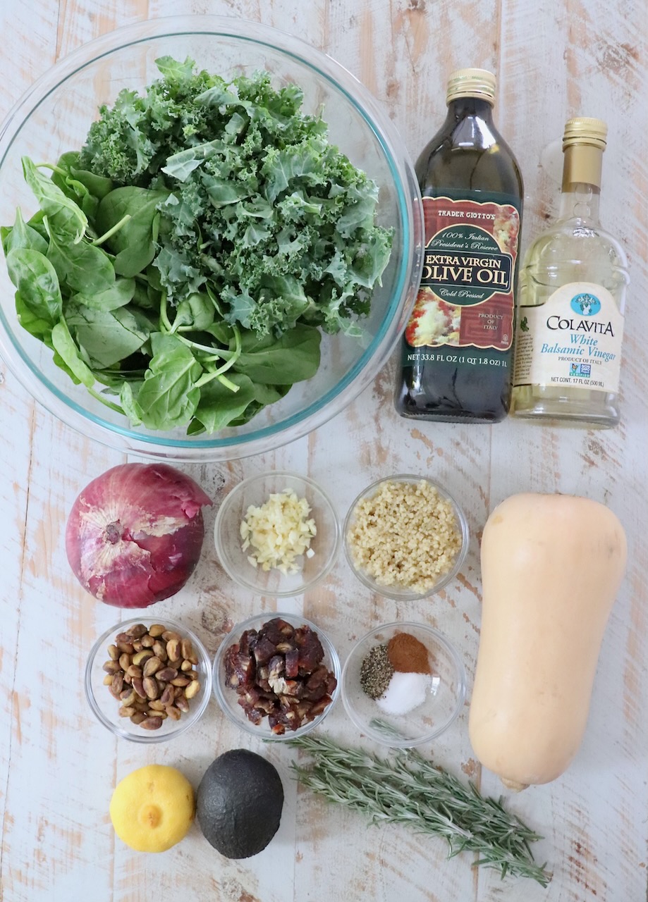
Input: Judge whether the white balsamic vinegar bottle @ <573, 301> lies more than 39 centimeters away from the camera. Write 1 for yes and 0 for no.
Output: 1
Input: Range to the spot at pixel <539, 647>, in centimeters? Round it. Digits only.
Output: 88
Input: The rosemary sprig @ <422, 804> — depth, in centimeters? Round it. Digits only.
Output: 92
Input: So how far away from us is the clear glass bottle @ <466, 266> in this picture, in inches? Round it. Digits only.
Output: 34
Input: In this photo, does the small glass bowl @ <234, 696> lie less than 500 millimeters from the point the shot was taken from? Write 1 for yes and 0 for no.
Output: 0
